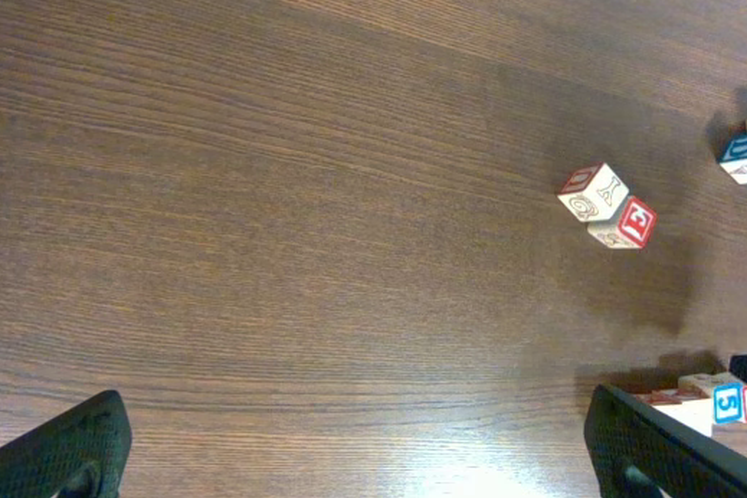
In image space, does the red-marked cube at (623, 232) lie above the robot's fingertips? yes
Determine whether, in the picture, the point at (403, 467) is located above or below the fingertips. below
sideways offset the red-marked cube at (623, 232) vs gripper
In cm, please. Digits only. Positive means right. 19
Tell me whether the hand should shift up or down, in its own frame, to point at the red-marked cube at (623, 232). down
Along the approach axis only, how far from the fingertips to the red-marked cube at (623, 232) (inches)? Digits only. 10
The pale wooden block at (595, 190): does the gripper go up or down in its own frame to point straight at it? down
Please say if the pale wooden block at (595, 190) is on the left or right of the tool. right
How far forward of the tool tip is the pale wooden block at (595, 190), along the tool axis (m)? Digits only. 0.25
